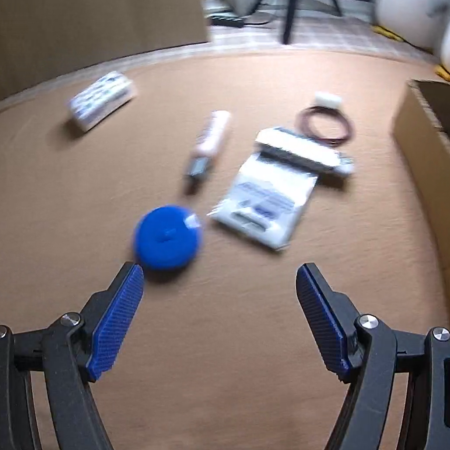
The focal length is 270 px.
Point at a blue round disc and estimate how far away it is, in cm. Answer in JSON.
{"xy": [167, 237], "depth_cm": 19.2}
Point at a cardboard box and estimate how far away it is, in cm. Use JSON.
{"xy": [441, 167], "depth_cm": 15.1}
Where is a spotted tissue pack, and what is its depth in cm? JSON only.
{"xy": [113, 89], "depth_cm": 28.2}
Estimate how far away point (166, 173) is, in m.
0.239
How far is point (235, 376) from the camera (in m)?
0.146
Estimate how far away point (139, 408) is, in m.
0.138
